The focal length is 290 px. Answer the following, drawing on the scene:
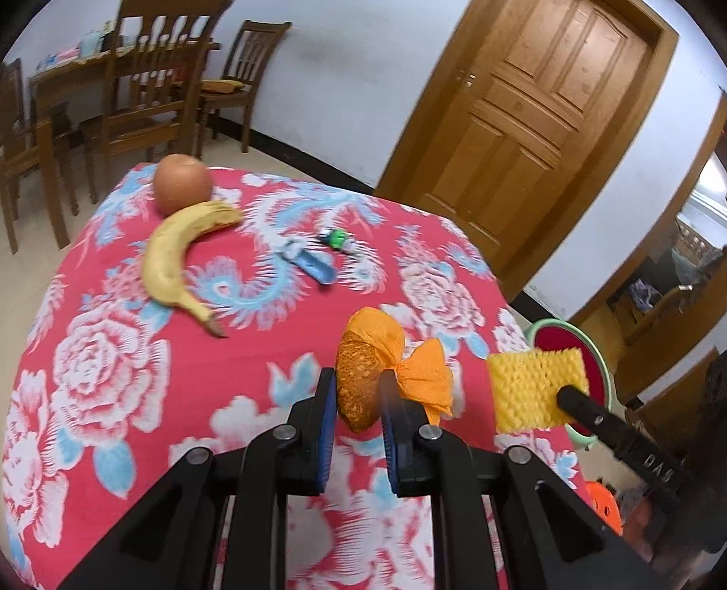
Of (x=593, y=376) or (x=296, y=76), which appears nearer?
(x=593, y=376)

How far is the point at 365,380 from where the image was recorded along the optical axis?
0.114m

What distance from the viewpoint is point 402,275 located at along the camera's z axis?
345mm

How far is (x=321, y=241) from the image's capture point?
328 millimetres

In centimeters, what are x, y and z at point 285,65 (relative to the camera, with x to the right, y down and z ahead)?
(-46.3, -138.5, 129.5)

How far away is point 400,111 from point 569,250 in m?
1.105

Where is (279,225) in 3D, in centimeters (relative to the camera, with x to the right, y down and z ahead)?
(-9.7, -8.1, 32.1)

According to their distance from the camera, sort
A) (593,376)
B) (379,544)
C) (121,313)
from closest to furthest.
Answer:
(379,544), (121,313), (593,376)

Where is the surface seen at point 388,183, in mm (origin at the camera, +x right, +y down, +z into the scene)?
(137, -602, 1476)

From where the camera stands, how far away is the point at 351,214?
402mm

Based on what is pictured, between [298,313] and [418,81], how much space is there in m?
1.404

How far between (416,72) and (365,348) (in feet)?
4.910

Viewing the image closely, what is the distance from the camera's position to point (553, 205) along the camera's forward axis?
1298 millimetres

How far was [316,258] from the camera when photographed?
285 mm

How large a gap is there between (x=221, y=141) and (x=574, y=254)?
2282 millimetres

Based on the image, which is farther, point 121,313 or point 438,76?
point 438,76

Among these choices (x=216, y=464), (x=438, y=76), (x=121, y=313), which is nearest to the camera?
(x=216, y=464)

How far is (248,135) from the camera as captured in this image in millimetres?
1561

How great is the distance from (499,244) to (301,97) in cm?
146.3

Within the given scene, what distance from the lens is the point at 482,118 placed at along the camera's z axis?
1.250m

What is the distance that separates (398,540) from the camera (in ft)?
0.471

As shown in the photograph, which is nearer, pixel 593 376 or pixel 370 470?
pixel 370 470

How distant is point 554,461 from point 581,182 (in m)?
1.393
